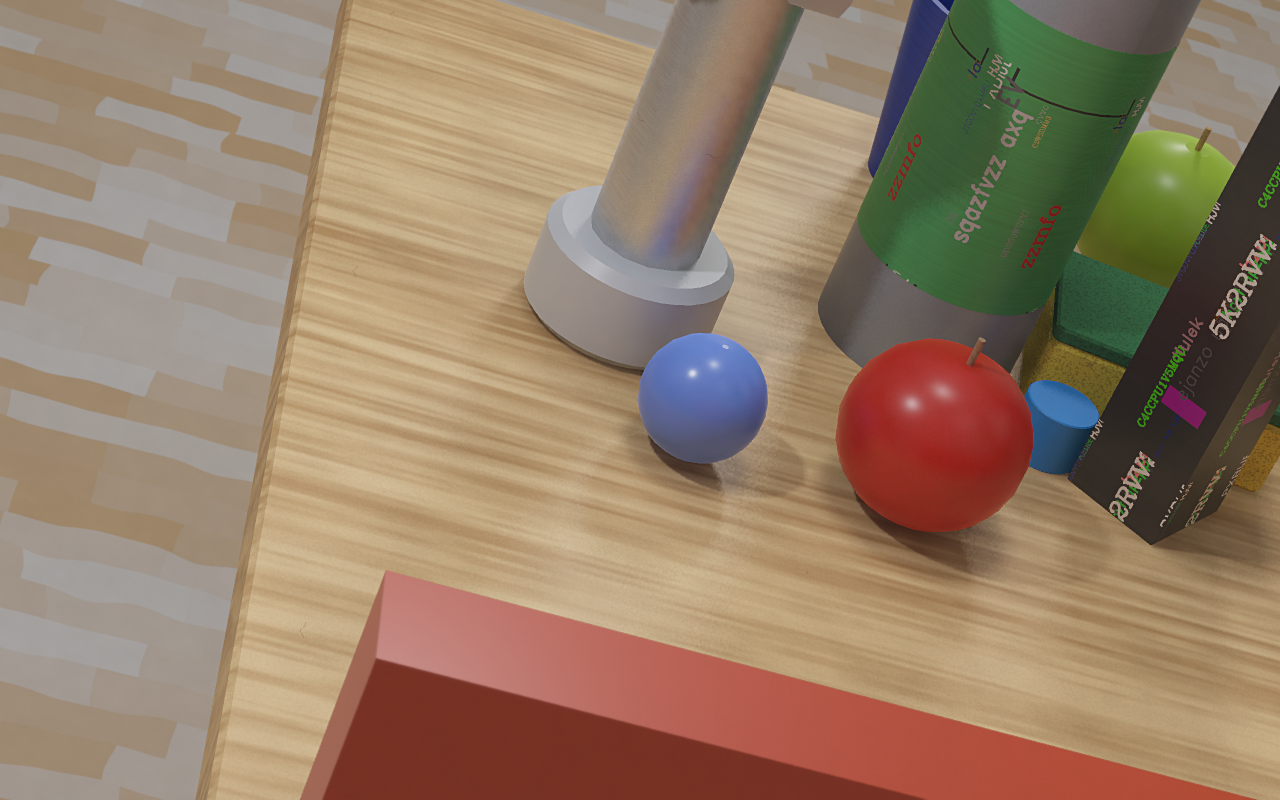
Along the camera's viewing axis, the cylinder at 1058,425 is 0.97 m out.
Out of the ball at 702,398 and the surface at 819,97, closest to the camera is the ball at 702,398.
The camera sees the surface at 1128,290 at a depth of 1.04 m.
